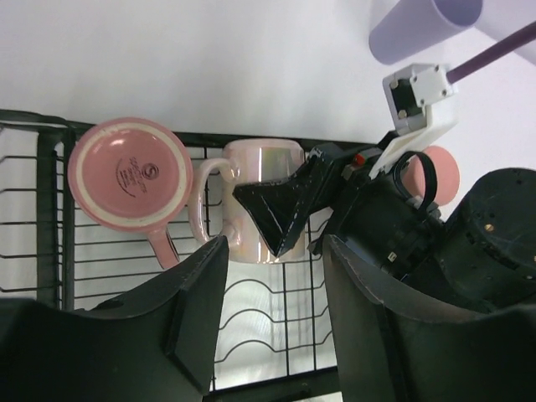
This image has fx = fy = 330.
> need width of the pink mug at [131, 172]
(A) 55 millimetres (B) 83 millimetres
(B)
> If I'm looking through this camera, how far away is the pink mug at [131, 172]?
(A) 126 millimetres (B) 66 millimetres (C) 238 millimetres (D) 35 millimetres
(C)
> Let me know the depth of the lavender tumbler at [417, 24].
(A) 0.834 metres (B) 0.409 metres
(B)
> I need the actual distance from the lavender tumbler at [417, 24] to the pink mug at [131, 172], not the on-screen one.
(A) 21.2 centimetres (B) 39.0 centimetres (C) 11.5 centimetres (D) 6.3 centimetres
(B)
